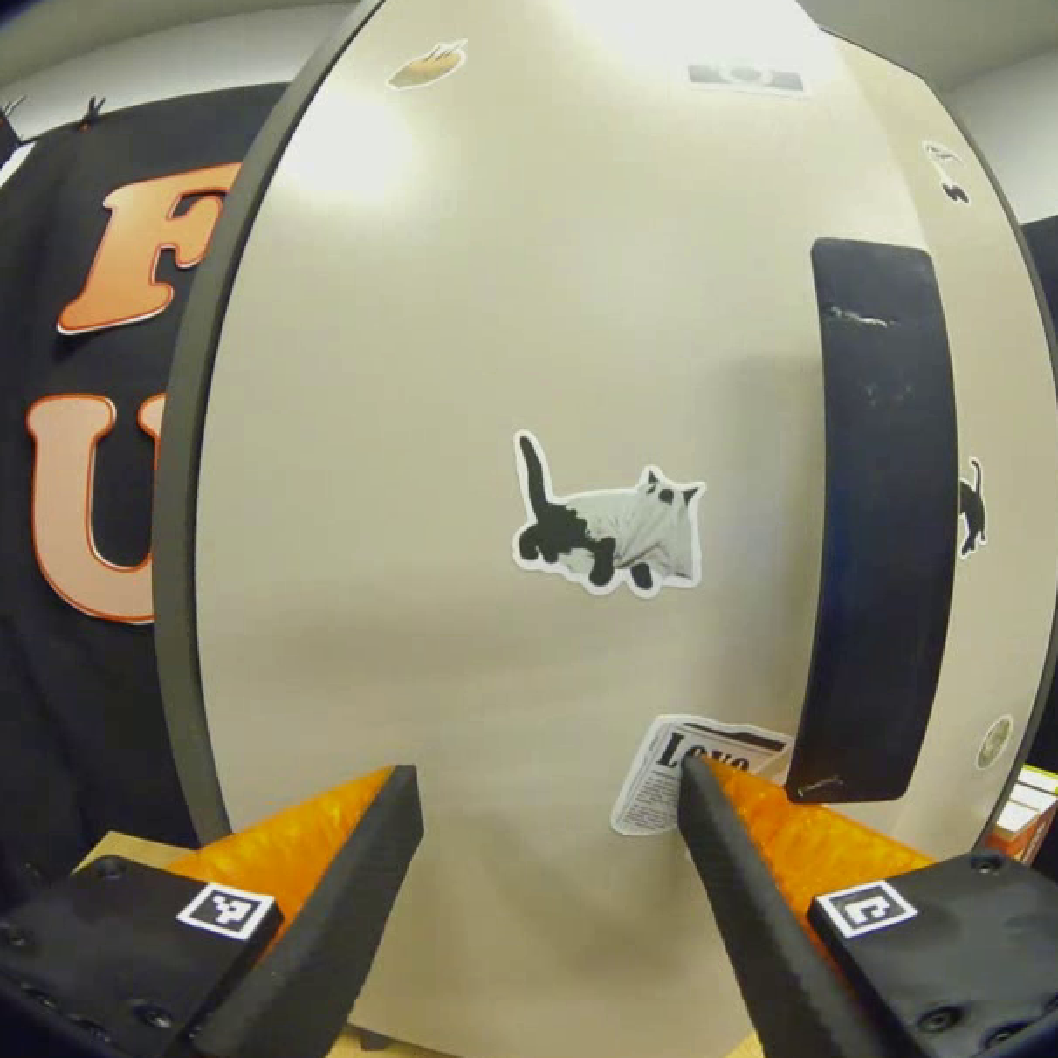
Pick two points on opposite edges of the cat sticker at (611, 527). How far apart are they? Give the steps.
Actual size ≈ 5.1 cm
Edges: (526, 504), (701, 552)
Size in the image = sqrt((701 - 526)^2 + (552 - 504)^2) = 181 px
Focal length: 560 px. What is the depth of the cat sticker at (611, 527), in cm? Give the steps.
Depth = focal length * actual size / size in the image = 560 * 5.1 / 181 = 15.8 cm
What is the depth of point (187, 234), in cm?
52.4
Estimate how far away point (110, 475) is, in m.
0.507
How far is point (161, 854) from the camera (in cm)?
48.2
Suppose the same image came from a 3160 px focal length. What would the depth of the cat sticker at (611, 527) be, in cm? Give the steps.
Depth = focal length * actual size / size in the image = 3160 * 5.1 / 181 = 89.0 cm
